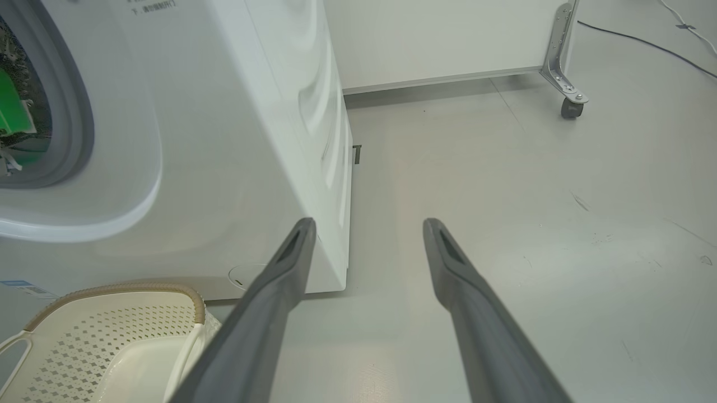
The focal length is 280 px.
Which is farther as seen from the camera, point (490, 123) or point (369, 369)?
point (490, 123)

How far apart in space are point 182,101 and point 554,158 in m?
0.689

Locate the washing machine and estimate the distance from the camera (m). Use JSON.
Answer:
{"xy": [234, 140], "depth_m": 0.228}

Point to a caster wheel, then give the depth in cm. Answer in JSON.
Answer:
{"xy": [568, 106], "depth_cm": 66.0}

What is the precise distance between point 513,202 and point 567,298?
202mm

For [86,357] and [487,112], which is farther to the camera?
[487,112]

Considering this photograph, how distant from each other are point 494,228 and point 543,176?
0.611 feet

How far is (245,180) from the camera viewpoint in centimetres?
26.0

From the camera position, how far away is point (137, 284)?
361 millimetres

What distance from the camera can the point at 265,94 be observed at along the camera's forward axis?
21.1 cm

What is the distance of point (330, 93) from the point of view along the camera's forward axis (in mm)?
485

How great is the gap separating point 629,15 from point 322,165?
1.538m

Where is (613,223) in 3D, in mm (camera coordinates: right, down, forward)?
(449, 6, 471)

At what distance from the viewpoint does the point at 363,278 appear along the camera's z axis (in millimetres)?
475

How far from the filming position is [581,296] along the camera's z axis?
40.0 cm

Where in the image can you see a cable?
(655,46)

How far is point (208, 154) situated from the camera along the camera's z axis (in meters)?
0.237

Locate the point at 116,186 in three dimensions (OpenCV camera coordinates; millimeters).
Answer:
(-253, -34, 282)

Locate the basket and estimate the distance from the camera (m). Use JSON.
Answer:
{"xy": [111, 288], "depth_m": 0.367}

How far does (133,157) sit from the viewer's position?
25.6 centimetres

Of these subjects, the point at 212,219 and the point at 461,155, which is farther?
the point at 461,155
